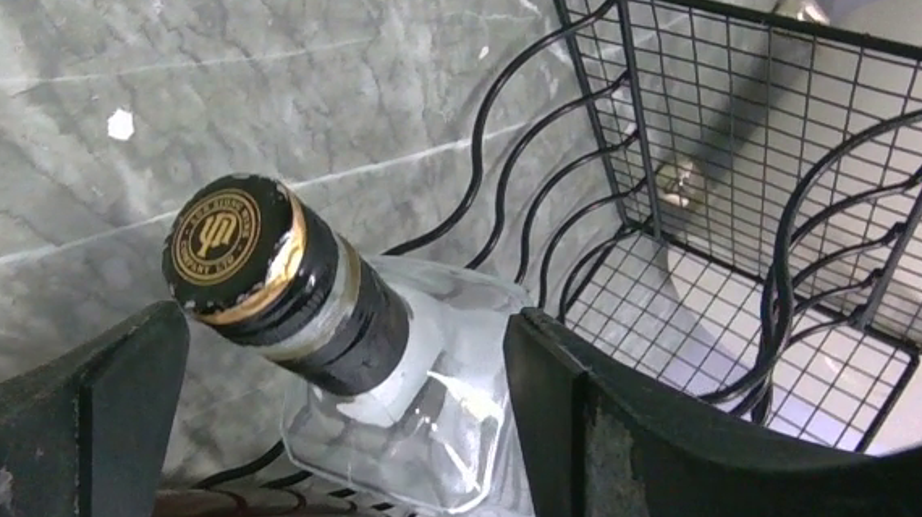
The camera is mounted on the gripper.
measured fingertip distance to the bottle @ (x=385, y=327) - 1 cm
